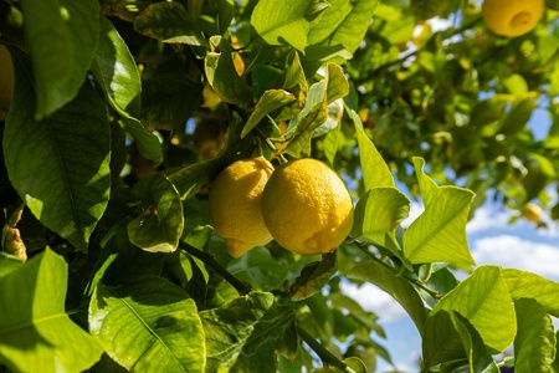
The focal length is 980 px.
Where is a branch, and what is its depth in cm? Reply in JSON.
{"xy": [216, 267], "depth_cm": 71.3}
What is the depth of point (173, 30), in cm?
71.4
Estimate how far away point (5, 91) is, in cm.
69.3
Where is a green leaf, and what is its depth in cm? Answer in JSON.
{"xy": [59, 159], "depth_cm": 62.4}
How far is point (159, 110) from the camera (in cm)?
76.8
